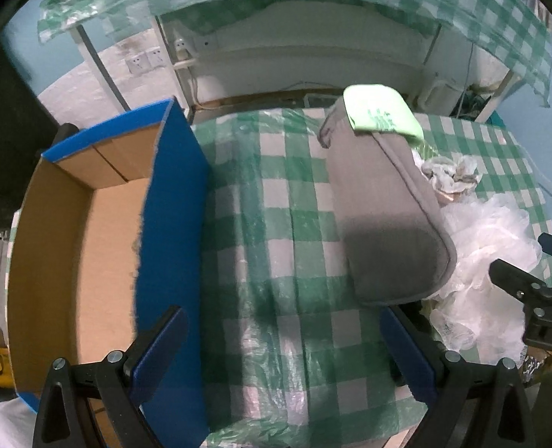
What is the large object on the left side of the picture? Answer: It is an open box, brown inside with a blue side.
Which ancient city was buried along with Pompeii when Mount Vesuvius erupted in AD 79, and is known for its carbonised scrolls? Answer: Herculaneum was buried in the same eruption and is known for its carbonised scrolls.
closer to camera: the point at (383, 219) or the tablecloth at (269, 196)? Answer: the point at (383, 219)
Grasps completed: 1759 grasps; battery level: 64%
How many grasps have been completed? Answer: 1759 grasps have been completed.
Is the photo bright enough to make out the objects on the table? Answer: Yes, the scene is lit well enough to see the objects clearly.
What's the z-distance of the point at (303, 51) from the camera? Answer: 0.625 m
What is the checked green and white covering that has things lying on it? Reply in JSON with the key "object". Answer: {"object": "tablecloth"}
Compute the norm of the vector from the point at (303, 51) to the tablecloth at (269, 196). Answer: 0.680 m
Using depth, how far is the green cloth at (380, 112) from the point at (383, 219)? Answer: 0.111 m
